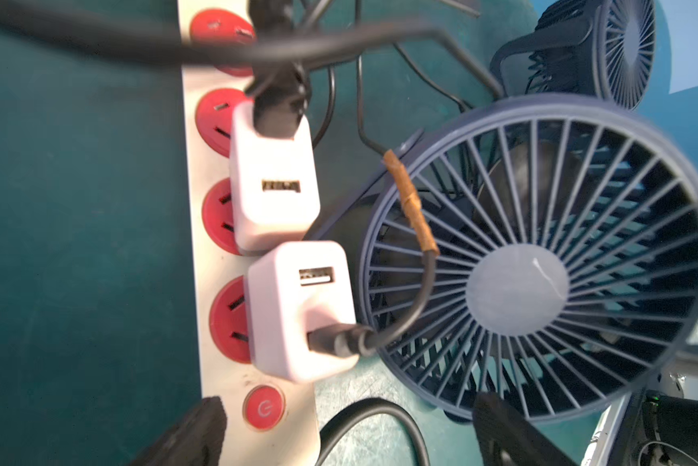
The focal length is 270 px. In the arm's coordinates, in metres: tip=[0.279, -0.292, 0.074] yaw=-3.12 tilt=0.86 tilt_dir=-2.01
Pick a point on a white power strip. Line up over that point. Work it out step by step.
White power strip: pixel (286, 443)
Spot straight below the gripper: (300, 361)
Offset right in the picture ≈ -0.012 m
Offset up in the picture ≈ -0.027 m
Picture right, in the arm's axes = (cos(yaw), sin(yaw)) = (cos(-3.12), sin(-3.12)) = (-1.000, -0.022)
Picture up, in the arm's axes = (-sin(yaw), cos(yaw)) = (0.022, -1.000)
Move = offset right · picture right + offset up · picture up = -0.012 · (-1.000, -0.022) + (-0.027) · (0.022, -1.000) = (0.011, 0.027) m
Target = tip + move = (0.279, -0.292) + (0.011, 0.027) = (0.290, -0.265) m
Distance to move = √(0.011² + 0.027²) = 0.029 m
Lined up before moving (within 0.02 m)? 0.029 ≥ 0.02, so no
